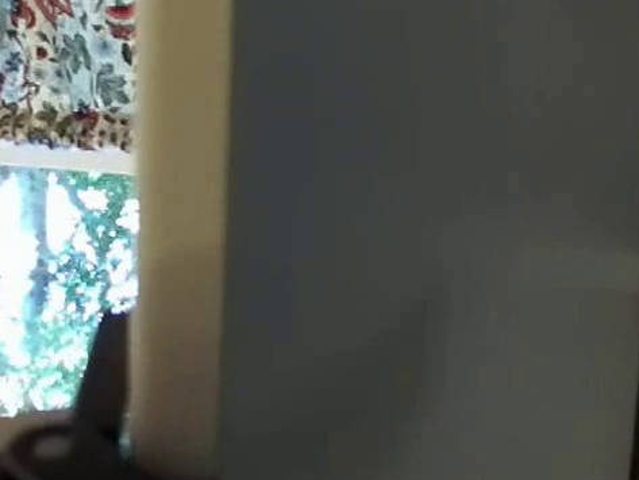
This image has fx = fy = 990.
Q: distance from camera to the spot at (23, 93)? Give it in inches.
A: 34 in
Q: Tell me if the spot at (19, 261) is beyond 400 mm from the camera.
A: Yes
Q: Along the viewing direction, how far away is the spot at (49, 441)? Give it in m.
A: 0.11 m
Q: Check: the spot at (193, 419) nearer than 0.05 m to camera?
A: No
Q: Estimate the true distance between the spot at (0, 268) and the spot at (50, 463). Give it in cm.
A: 93 cm
